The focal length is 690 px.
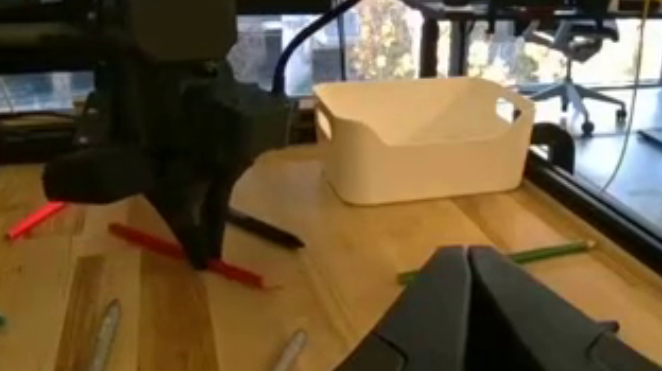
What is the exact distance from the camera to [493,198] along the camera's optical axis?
2.042 ft

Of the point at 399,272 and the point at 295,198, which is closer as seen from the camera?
the point at 399,272

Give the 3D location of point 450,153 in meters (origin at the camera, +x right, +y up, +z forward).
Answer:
(0.109, 0.029, 0.606)

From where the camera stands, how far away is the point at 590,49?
11.303ft

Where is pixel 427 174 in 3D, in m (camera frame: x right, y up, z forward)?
(0.088, 0.010, 0.609)

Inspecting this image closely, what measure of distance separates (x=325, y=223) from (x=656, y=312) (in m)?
0.265

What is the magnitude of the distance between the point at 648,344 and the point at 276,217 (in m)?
0.307

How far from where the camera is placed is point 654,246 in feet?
1.654

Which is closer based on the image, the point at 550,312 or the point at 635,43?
the point at 550,312

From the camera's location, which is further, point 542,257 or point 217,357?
point 542,257

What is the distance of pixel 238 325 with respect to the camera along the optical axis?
44.0 centimetres

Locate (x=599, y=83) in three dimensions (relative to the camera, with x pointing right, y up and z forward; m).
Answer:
(1.550, 0.586, 3.790)

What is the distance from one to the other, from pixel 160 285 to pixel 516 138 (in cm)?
33.4

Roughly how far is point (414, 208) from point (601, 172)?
2.567 metres

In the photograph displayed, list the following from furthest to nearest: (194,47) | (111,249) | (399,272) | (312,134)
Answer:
(312,134) > (111,249) > (399,272) > (194,47)

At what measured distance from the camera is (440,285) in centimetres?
8.9

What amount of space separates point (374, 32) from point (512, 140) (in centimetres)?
292.7

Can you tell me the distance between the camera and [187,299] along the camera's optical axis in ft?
1.534

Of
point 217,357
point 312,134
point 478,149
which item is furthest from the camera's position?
point 312,134

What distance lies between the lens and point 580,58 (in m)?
3.470

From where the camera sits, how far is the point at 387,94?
0.758 meters

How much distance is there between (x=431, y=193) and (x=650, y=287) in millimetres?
211

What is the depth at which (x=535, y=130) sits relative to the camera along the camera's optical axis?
715 millimetres
